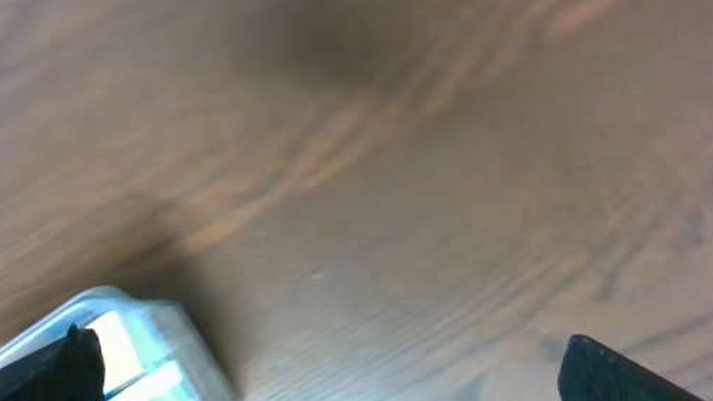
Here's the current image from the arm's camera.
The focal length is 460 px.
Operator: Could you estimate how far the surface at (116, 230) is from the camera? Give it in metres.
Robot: 0.364 metres
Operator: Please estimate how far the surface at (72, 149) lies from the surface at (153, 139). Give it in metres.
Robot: 0.073 metres
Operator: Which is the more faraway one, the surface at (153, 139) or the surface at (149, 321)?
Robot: the surface at (153, 139)
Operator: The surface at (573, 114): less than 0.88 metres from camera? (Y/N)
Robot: Y
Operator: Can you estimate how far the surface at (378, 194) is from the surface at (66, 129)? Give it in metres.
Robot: 0.271 metres
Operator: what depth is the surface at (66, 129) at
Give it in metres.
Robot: 0.379 metres
